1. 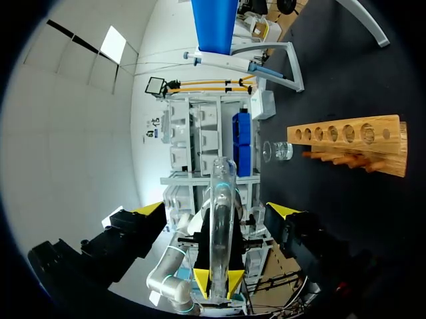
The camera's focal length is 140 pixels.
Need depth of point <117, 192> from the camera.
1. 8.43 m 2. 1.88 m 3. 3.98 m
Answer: 2
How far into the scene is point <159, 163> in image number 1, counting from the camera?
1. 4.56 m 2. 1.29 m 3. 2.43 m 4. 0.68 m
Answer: 3
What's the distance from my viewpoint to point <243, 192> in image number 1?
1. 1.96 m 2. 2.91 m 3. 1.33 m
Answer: 1
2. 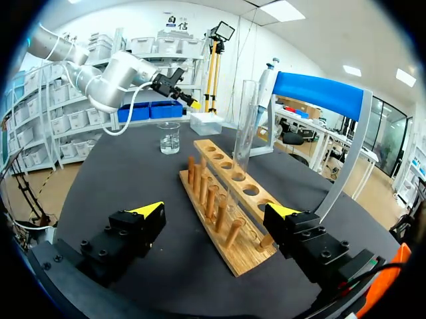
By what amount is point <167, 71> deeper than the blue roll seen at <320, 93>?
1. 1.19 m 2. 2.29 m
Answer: 1
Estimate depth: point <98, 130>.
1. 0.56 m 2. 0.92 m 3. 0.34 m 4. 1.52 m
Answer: 4
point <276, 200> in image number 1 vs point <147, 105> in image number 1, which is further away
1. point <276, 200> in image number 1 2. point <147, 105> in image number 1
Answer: 2
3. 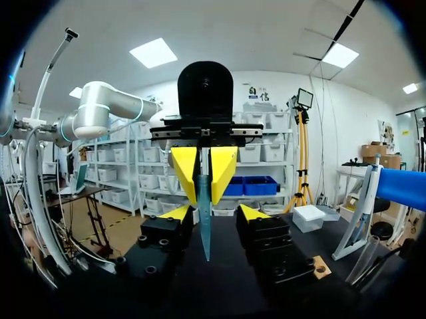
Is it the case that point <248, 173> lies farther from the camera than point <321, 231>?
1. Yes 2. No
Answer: 1
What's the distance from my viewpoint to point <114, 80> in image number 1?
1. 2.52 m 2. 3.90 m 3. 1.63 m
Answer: 3
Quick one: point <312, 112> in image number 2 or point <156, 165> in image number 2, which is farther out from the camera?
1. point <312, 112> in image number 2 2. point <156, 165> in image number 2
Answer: 1
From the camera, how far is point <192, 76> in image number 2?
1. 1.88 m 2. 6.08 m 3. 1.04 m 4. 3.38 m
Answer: 1
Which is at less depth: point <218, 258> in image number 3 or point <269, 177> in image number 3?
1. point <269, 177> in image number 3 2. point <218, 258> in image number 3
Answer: 2
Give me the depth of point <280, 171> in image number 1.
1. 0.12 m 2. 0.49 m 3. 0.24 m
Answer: 2
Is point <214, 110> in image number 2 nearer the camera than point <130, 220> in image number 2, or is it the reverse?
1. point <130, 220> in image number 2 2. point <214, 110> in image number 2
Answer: 1
